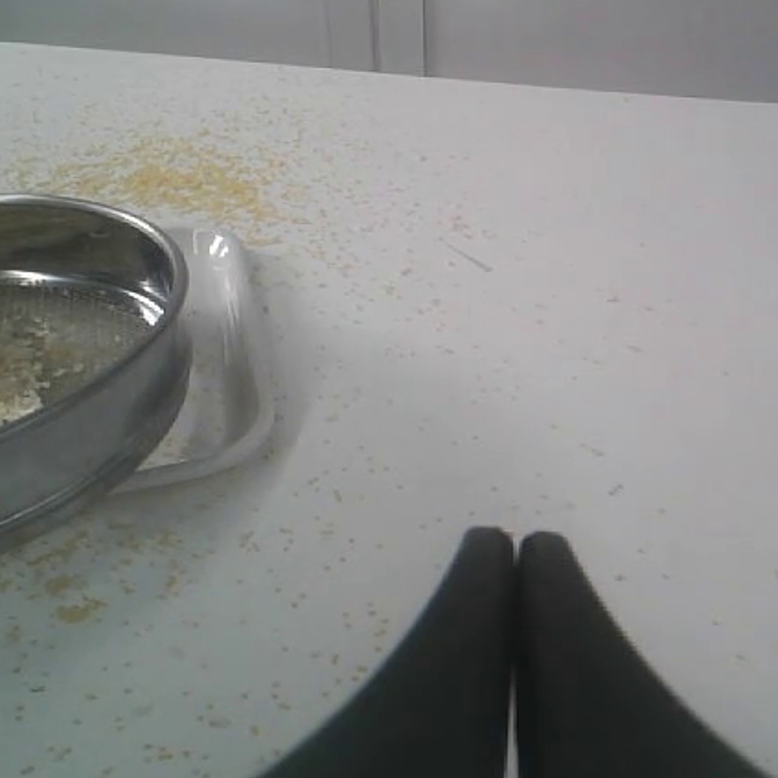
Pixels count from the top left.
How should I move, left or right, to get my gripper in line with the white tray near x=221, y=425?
Left, as far as I can tell.

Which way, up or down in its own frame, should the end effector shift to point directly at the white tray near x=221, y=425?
Move the gripper down.

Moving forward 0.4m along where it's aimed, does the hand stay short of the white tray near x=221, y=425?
no

